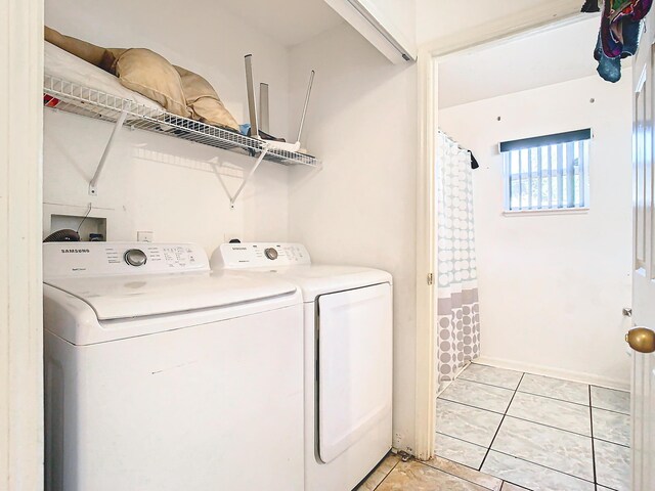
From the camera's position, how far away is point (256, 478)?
1.05 metres

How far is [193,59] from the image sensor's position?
178cm

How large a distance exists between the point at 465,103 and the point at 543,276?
1.70 metres

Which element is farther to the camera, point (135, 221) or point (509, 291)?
point (509, 291)

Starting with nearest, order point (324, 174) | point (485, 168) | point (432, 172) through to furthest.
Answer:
point (432, 172), point (324, 174), point (485, 168)

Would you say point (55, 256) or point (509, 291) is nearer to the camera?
point (55, 256)

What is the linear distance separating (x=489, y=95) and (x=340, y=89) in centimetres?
175

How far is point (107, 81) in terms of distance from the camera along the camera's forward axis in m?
1.17

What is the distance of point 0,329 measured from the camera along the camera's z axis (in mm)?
474

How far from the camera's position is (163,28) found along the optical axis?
5.40ft

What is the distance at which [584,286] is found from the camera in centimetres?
270

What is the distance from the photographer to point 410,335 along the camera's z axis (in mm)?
1775

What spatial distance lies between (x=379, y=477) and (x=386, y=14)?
6.78ft

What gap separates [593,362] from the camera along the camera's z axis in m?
2.66

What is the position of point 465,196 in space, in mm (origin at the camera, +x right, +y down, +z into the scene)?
(1162, -410, 2938)

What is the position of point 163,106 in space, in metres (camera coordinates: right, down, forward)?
(-0.63, -0.53, 1.33)

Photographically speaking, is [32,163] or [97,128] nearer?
[32,163]

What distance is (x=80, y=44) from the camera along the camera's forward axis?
1.26m

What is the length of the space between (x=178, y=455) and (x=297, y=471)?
51 centimetres

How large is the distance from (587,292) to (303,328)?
8.40ft

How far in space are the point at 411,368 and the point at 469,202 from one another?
1803 millimetres

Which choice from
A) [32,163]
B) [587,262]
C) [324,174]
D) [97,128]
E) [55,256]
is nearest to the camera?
[32,163]

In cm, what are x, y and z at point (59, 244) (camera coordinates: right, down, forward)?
(-91, 0, 118)
